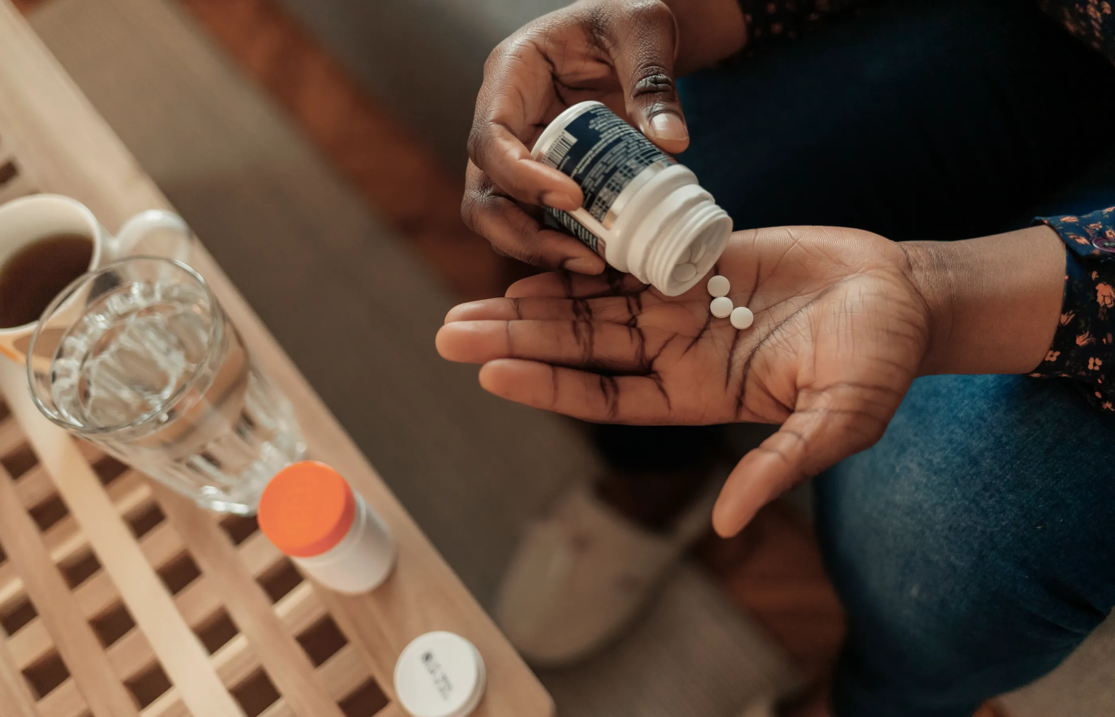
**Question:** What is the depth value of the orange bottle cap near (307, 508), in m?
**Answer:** I'd say 0.33 m.

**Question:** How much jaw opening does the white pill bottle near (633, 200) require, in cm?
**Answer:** 4 cm, roughly.

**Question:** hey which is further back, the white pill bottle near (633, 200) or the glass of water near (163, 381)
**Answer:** The glass of water, by depth.

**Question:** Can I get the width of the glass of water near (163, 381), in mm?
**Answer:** Probably around 71 mm.

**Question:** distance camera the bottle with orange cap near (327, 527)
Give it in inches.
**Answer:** The bottle with orange cap near (327, 527) sits about 13 in away.

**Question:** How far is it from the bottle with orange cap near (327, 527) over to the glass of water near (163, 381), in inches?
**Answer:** That's roughly 4 in.

